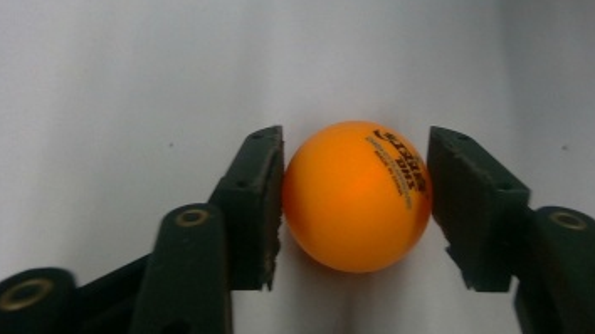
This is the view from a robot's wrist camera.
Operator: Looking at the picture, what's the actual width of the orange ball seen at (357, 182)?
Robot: That'd be about 1.3 inches.
